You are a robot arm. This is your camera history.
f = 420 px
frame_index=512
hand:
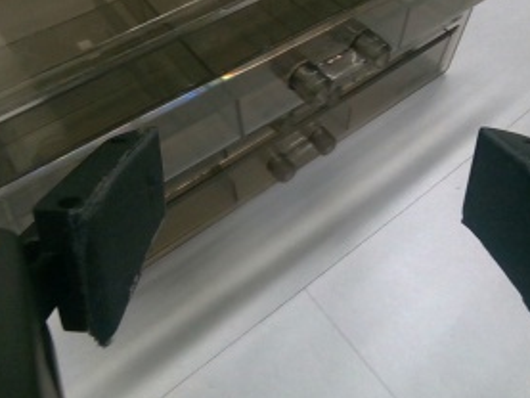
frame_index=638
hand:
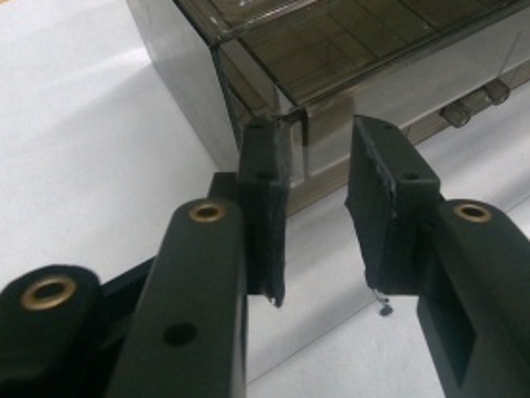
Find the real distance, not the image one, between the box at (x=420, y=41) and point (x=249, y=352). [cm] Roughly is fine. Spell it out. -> twelve centimetres
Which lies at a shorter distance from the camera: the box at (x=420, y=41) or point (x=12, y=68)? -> the box at (x=420, y=41)
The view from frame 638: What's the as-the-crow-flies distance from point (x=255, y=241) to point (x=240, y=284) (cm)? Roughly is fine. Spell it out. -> two centimetres
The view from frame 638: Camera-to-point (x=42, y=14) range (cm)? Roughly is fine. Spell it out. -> twenty-eight centimetres
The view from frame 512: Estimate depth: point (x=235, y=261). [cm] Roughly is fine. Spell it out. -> nineteen centimetres
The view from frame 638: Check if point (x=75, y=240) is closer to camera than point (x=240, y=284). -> no
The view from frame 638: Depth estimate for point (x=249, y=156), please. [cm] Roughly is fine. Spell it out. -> nine centimetres
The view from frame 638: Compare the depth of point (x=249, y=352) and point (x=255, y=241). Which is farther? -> point (x=249, y=352)
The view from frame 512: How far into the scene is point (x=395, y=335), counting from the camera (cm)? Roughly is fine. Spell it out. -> seventeen centimetres
